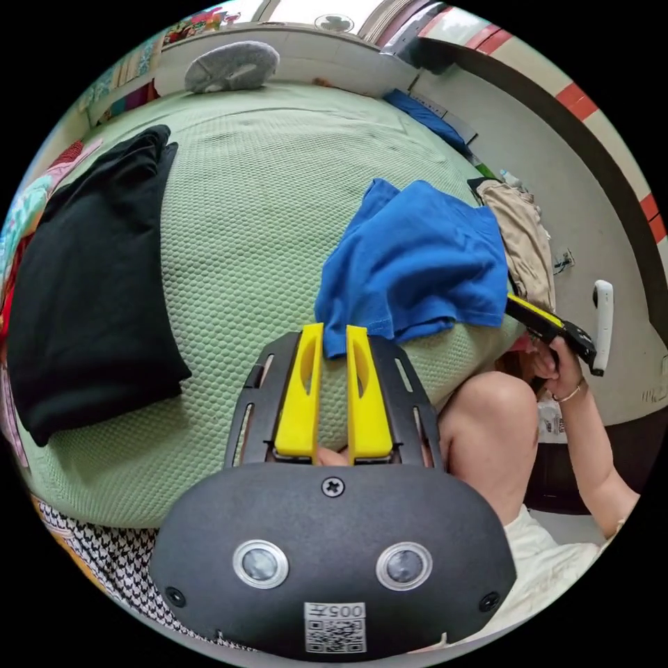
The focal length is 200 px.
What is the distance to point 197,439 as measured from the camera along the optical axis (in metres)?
0.124

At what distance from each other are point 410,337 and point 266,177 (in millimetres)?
262

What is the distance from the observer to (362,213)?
20.9 centimetres

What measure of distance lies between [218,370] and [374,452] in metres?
0.136

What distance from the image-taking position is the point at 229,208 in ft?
0.533

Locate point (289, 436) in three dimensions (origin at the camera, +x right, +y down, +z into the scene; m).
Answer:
(-0.018, 0.037, 0.065)

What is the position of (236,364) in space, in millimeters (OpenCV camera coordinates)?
(-83, 23, 146)

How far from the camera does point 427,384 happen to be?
202 mm

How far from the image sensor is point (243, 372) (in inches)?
5.82

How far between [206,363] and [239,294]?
0.065m

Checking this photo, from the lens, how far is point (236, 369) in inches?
5.73

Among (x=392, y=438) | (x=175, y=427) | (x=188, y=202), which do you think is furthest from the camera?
(x=188, y=202)

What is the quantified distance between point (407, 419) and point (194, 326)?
169 mm

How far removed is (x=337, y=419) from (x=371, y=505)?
121 mm

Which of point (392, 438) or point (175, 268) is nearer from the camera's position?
point (392, 438)

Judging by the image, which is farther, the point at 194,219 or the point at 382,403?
the point at 194,219

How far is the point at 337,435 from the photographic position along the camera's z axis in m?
0.159

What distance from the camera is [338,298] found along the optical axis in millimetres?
180

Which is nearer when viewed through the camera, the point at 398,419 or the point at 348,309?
the point at 398,419

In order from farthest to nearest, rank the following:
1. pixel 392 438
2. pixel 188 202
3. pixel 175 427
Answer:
pixel 188 202 → pixel 175 427 → pixel 392 438

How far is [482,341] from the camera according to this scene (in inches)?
9.48

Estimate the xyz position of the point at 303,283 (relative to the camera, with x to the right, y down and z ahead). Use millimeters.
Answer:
(-32, -50, 177)
